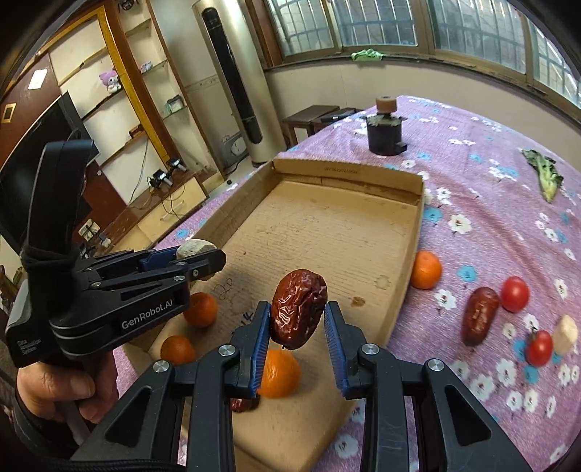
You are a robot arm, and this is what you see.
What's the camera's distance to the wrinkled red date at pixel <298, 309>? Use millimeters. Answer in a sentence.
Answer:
The camera sees the wrinkled red date at pixel <298, 309> at a depth of 110 millimeters.
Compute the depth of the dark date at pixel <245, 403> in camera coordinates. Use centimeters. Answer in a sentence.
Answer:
The distance between the lens and the dark date at pixel <245, 403> is 12.9 centimeters.
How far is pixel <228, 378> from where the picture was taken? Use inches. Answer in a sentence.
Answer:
The camera sees pixel <228, 378> at a depth of 2.6 inches.
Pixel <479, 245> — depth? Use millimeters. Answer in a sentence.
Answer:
Seen from the camera, pixel <479, 245> lies at a depth of 175 millimeters.
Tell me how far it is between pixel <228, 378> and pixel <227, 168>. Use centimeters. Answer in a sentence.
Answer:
In the real scene, pixel <228, 378> and pixel <227, 168> are separated by 228.5 centimeters, point to point.
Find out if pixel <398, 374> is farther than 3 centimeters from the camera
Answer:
Yes
